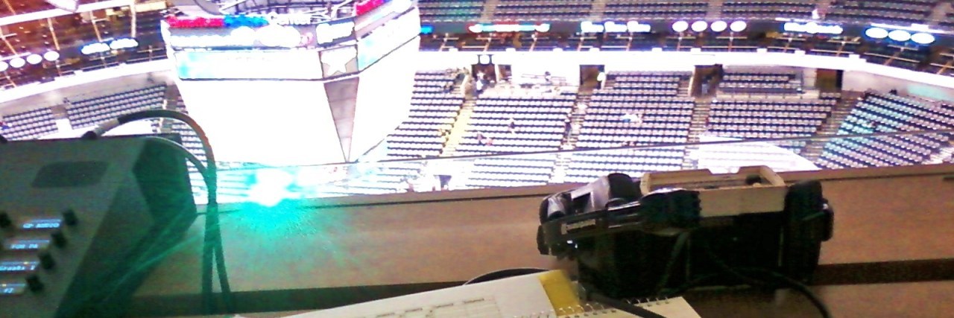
distance between the spot at pixel (168, 240) and the headphone ear cup at (803, 229): 21 inches
camera range to the spot at pixel (646, 269): 37 inches
3D distance between the spot at pixel (112, 231) and the spot at pixel (646, 269): 17 inches
the headphone ear cup at (803, 229) distance from lens: 37 inches
camera-to-spot at pixel (168, 240) distance: 39 inches
